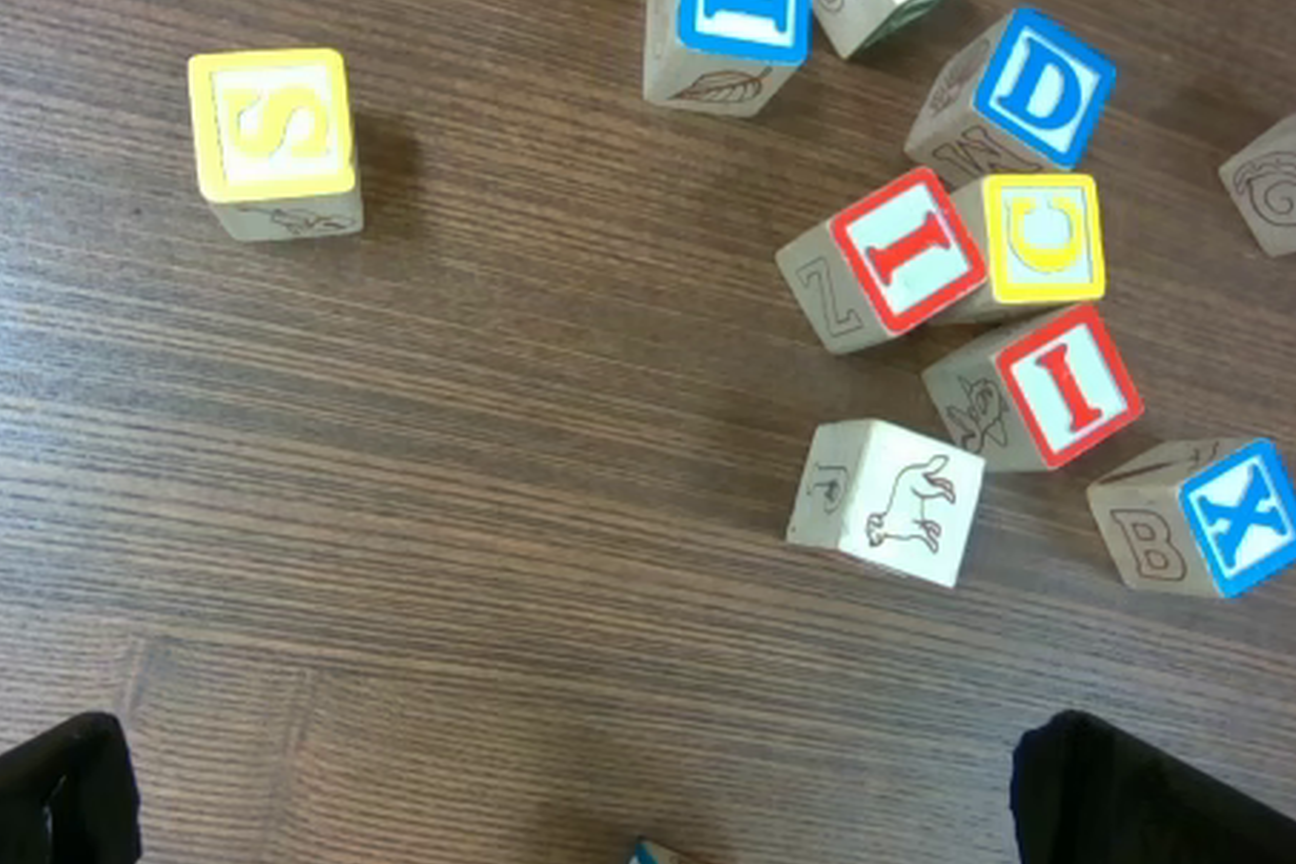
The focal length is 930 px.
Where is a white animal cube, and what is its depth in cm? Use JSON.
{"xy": [891, 502], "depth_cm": 20.0}
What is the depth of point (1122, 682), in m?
0.24
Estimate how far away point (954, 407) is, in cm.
23.0
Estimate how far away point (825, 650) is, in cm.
22.6
